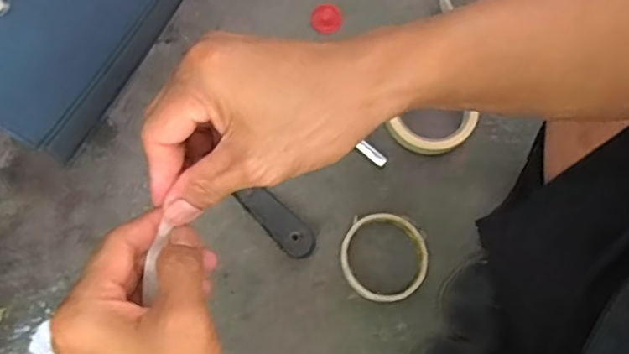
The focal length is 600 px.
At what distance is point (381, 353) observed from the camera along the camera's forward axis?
1.901ft

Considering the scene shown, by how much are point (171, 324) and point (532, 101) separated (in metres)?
0.213

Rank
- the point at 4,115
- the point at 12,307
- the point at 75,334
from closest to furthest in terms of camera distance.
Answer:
the point at 75,334, the point at 4,115, the point at 12,307

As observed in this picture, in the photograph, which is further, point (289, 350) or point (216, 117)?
point (289, 350)

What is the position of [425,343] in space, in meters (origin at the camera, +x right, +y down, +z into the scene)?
(0.107, 0.160, 0.579)

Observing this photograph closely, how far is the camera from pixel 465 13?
11.97 inches

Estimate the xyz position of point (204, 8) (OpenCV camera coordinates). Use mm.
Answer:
(-122, -186, 665)

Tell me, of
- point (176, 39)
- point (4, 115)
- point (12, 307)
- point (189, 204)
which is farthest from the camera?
point (176, 39)

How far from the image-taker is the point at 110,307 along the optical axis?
0.878 ft

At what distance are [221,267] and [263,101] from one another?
13.84 inches

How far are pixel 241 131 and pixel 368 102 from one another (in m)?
0.061

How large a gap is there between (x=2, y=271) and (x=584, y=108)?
21.05 inches

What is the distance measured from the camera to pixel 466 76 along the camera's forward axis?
0.289 metres

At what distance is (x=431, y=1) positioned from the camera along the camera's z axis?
690mm

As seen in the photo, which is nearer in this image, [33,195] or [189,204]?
[189,204]

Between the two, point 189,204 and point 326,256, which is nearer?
point 189,204

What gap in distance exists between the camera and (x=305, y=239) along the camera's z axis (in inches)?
23.28

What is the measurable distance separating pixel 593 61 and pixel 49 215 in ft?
1.677

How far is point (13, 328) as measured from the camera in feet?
1.869

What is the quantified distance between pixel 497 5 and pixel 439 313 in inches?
14.01

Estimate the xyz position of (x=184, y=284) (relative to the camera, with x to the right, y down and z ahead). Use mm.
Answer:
(-61, 51, 283)

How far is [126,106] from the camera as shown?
63.4 centimetres

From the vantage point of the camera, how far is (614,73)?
0.299 meters
